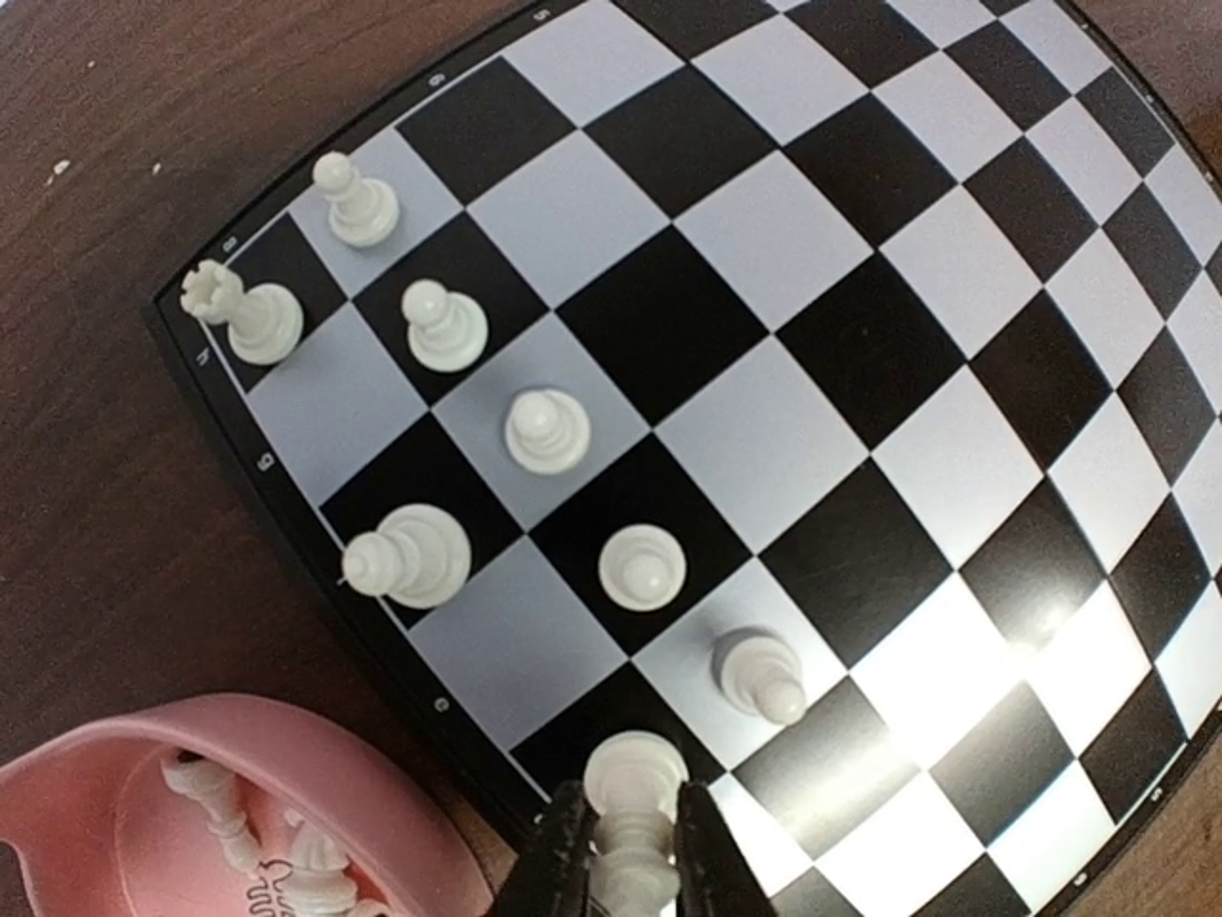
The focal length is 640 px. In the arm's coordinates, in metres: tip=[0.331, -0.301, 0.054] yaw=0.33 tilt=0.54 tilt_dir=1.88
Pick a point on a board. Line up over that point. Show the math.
Board: pixel (863, 268)
Where the gripper would land: (635, 809)
Gap right in the image: about 0.049 m
Gap up in the image: about 0.100 m
Image right, in the arm's axes = (cos(yaw), sin(yaw)) = (cos(0.33), sin(0.33)) = (0.946, 0.324)
Image up, in the arm's axes = (-sin(yaw), cos(yaw)) = (-0.324, 0.946)
Move = gap right * image right + gap up * image up = 0.049 * (0.946, 0.324) + 0.100 * (-0.324, 0.946) = (0.014, 0.110) m
New position = tip + move = (0.331, -0.301) + (0.014, 0.110) = (0.345, -0.191) m
Length of the move = sqrt(0.014^2 + 0.110^2) = 0.111 m
Lined up before moving (within 0.02 m)? 0.111 >= 0.02, so no
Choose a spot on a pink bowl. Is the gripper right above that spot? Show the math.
Pink bowl: pixel (117, 826)
Where the gripper would land: (635, 809)
Gap right in the image: about -0.143 m
Gap up in the image: about -0.041 m
Image right, in the arm's axes = (cos(yaw), sin(yaw)) = (cos(0.33), sin(0.33)) = (0.946, 0.324)
Image up, in the arm's axes = (-sin(yaw), cos(yaw)) = (-0.324, 0.946)
Move = gap right * image right + gap up * image up = -0.143 * (0.946, 0.324) + (-0.041) * (-0.324, 0.946) = (-0.122, -0.085) m
New position = tip + move = (0.331, -0.301) + (-0.122, -0.085) = (0.209, -0.386) m
Length of the move = sqrt((-0.122)^2 + (-0.085)^2) = 0.149 m
Lined up (within 0.02 m)? 0.149 >= 0.02, so no
